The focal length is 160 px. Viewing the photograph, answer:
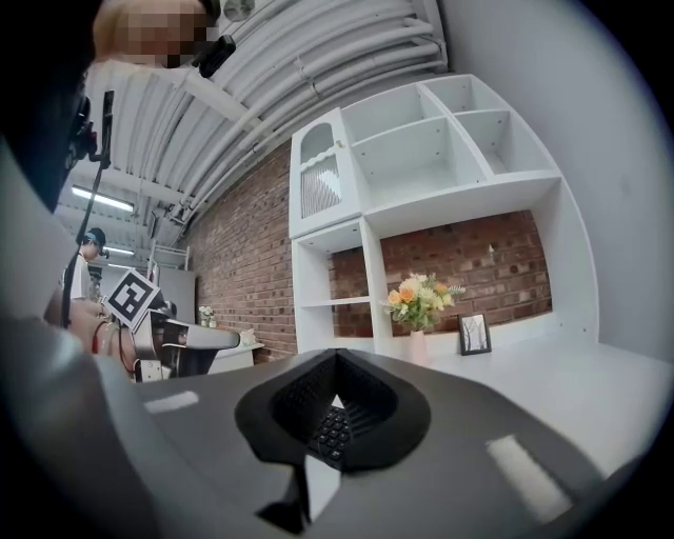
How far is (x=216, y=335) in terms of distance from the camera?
0.172 metres

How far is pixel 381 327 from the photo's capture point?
444 mm

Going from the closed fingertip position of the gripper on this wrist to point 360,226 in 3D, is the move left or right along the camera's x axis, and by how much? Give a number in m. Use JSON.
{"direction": "right", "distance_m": 0.072}

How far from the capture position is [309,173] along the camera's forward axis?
0.586 meters

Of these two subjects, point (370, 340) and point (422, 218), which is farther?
point (370, 340)

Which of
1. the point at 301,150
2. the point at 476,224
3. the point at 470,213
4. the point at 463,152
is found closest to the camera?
the point at 463,152

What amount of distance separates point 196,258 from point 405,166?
280.2cm

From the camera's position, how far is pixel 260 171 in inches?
53.85

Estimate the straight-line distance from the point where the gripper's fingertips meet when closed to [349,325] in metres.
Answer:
0.690

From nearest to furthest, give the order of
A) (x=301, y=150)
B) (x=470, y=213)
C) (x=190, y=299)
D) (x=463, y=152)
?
(x=463, y=152)
(x=470, y=213)
(x=301, y=150)
(x=190, y=299)

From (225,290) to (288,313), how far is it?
2.869 feet

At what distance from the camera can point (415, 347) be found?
444 mm

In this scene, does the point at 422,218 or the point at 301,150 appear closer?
the point at 422,218

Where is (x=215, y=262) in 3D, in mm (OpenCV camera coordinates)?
(-1396, -104, 1550)

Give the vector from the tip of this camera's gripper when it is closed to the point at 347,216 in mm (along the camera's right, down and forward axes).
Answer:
(32, -221, 363)

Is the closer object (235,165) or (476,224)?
(476,224)

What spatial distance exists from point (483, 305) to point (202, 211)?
3.492m

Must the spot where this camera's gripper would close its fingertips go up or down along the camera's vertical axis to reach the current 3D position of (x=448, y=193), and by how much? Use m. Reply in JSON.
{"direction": "up", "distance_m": 0.265}

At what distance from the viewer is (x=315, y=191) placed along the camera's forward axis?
0.552 meters

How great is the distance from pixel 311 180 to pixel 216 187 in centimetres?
191.7

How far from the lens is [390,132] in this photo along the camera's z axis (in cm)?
45.4

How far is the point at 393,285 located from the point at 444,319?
0.262 meters

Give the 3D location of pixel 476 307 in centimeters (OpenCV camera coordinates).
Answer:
(55.6, 14.6, 52.3)

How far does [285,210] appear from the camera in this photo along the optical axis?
3.545 feet

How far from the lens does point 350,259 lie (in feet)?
2.630

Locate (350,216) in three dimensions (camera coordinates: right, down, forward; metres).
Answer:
(0.034, -0.168, 0.469)

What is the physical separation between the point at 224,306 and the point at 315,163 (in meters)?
1.479
